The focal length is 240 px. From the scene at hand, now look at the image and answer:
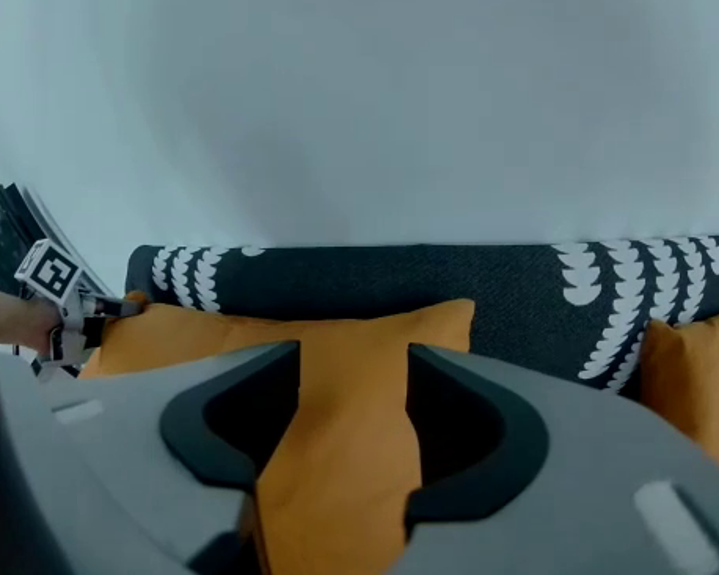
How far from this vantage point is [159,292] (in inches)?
13.99

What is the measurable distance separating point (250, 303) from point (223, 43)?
29.7 cm

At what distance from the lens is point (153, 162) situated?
24.4cm

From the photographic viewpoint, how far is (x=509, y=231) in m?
0.235

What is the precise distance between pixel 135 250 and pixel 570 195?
711mm

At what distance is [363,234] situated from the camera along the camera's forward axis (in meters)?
0.277

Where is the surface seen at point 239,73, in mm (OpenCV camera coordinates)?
(-115, -196, 151)

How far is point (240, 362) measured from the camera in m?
0.072

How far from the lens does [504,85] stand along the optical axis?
0.130 m

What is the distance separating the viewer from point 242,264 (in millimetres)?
292

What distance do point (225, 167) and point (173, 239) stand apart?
230 millimetres

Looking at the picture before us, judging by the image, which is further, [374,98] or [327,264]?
[327,264]

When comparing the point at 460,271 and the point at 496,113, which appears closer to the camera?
the point at 496,113

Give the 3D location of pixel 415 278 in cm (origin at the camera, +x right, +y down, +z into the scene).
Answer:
(5.6, -0.8, 23.9)

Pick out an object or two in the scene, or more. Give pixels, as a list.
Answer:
- pillow (322, 358)

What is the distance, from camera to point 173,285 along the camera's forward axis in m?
0.338

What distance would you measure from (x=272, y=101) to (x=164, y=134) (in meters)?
0.174
